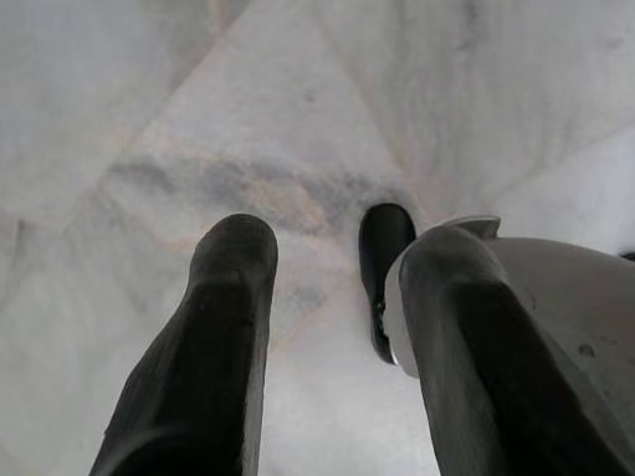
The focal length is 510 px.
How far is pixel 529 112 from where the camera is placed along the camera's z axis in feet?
1.975

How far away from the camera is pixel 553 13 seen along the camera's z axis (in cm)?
58.9

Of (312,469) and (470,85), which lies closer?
(470,85)

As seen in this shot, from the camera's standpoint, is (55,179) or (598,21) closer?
(598,21)

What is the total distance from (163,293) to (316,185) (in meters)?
0.244

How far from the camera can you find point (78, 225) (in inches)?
25.83

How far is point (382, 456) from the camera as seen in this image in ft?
2.167

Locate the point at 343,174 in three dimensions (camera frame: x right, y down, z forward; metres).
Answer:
(0.031, -0.077, 0.622)

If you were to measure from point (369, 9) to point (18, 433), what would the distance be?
73.8cm

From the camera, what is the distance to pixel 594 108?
59.8cm

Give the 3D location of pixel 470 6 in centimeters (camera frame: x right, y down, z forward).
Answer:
(17.9, -27.1, 59.4)

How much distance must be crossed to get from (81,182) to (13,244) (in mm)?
132

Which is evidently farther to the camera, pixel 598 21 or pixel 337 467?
pixel 337 467

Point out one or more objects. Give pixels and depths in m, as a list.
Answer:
- marble floor (88, 83): 0.631 m

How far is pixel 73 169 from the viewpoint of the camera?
2.123 ft

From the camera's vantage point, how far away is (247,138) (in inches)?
24.59

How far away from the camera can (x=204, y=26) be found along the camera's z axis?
24.10 inches

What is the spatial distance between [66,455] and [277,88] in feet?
1.902
